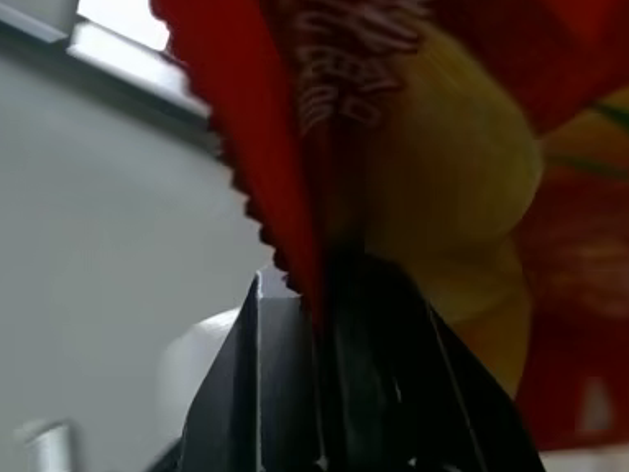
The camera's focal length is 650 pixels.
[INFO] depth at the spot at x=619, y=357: 12 centimetres
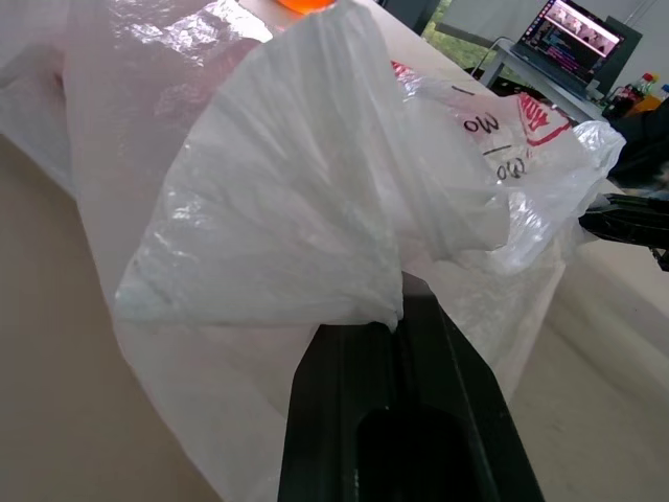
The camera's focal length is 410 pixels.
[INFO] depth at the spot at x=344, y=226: 7 centimetres
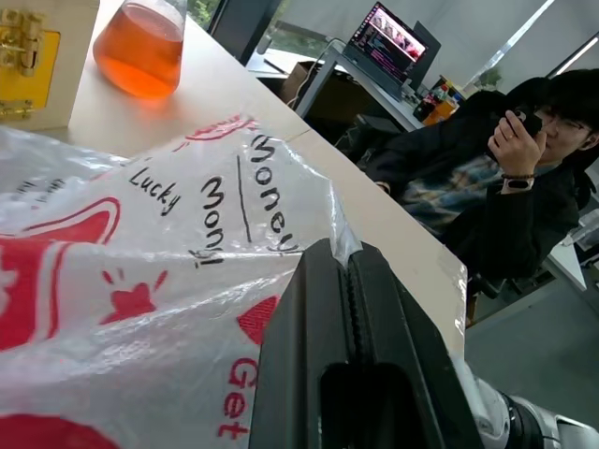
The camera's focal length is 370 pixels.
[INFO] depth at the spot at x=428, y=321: 7 centimetres
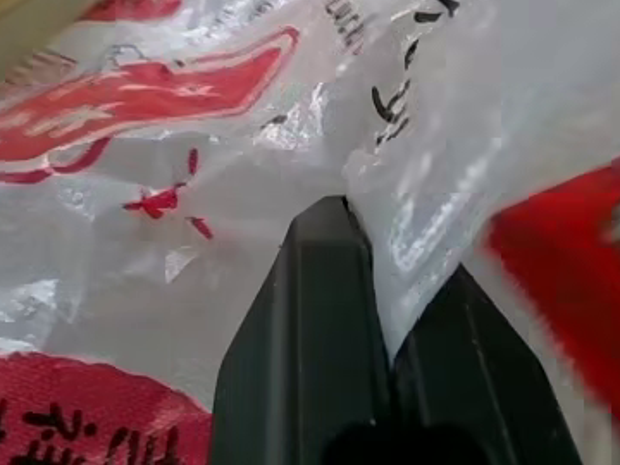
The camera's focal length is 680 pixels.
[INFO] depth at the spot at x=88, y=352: 11 centimetres
